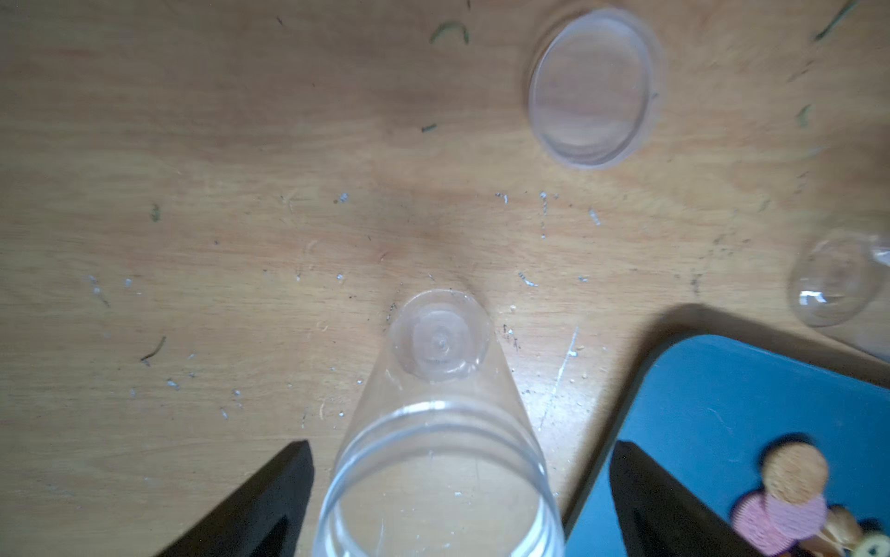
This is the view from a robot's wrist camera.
how far do I still have to push forward to be even with the tan round at 795,467
No need to be exact.
79 mm
Relative to my gripper, is the tan round at 795,467 on the left or the right?
right
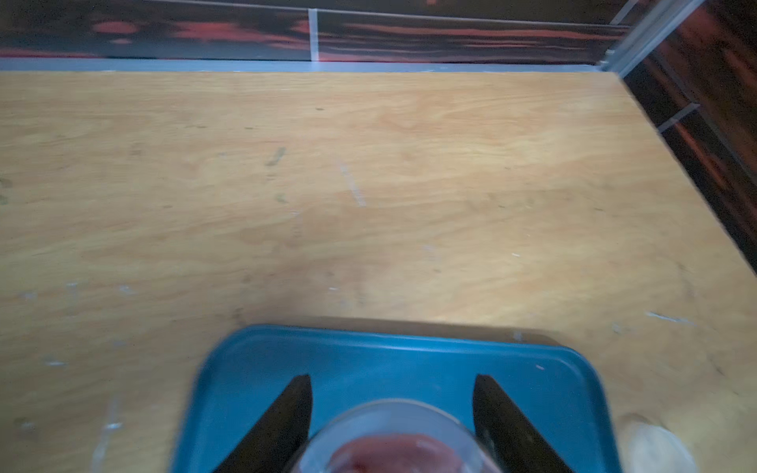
how far do I still have to push forward to be even with the blue tray at 361,368
No need to be exact.
71 mm
Relative to my gripper, is the blue tray at 361,368 on the left or the right?
left
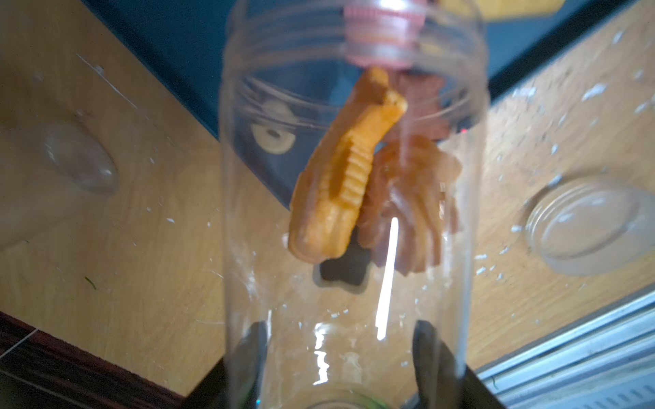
how far do I still have to push forward to be even with the lid at 590,229
No need to be exact.
75 mm
Relative to my gripper, is the lid at 590,229 on the left or the right?
right
